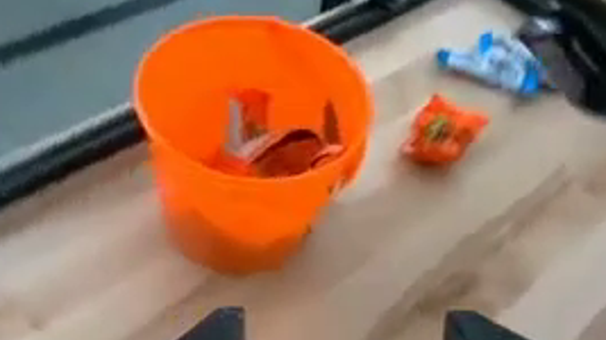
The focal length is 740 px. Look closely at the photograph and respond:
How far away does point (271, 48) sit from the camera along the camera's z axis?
50.9cm

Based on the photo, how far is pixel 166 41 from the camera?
468mm

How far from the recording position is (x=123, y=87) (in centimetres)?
183.3

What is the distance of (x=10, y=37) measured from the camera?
1.895 m

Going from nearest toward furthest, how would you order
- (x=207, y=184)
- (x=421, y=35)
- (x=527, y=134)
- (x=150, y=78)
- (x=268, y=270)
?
(x=207, y=184)
(x=150, y=78)
(x=268, y=270)
(x=527, y=134)
(x=421, y=35)

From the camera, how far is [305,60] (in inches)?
19.98

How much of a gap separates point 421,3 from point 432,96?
0.493 feet

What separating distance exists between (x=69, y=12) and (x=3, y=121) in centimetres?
43.0

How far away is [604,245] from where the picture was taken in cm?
56.2

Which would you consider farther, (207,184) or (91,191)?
(91,191)

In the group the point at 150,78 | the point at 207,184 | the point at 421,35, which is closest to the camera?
the point at 207,184

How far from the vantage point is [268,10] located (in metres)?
2.121

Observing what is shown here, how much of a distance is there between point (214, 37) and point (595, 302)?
1.066 feet

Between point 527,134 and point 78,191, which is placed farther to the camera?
point 527,134

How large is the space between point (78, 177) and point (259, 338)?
18.2cm

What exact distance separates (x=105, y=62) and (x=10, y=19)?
0.299 m

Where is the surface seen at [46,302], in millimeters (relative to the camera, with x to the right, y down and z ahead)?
(-163, 85, 458)

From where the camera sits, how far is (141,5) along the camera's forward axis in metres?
2.056

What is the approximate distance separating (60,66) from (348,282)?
1534 mm

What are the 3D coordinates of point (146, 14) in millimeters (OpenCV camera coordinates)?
(-433, -425, 2035)

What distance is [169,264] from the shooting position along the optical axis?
49.2 cm

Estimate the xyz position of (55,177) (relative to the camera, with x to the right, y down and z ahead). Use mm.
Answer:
(-178, 6, 523)
